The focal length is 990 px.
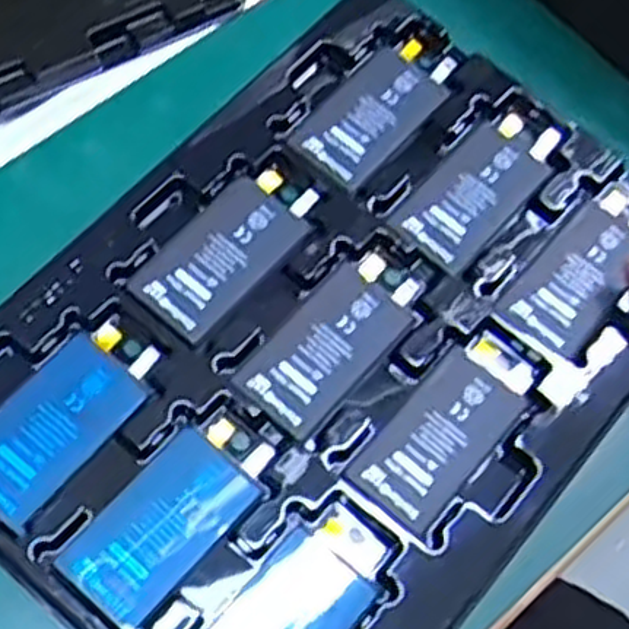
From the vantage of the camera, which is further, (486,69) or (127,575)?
(486,69)

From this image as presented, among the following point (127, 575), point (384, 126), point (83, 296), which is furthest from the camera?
point (384, 126)

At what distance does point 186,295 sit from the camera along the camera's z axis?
0.435 metres

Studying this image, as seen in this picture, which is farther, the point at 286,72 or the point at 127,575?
the point at 286,72

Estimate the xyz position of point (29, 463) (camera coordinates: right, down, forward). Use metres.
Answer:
(-0.115, 0.060, 0.390)

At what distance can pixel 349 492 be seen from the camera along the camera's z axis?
403mm

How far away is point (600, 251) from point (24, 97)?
0.277 meters

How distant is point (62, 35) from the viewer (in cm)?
47.5

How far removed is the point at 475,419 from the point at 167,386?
13.3 cm

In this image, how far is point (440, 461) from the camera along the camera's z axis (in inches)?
16.56

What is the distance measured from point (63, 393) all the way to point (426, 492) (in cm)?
15.8

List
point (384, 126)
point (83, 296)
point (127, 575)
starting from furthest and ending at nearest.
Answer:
point (384, 126), point (83, 296), point (127, 575)

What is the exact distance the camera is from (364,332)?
0.440 metres

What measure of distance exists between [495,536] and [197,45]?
0.274 meters

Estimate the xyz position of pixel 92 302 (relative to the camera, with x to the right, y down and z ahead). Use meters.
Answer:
(-0.095, -0.005, 0.420)

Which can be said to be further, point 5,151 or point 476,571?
point 5,151

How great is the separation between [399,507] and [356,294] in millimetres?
98

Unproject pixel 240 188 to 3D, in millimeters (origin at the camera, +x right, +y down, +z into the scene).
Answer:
(-35, -57, 463)

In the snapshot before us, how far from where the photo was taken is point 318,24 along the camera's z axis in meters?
0.507

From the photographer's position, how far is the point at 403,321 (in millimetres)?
449

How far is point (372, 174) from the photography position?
47.2 cm

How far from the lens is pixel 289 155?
0.473 m

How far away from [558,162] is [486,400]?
0.134 meters
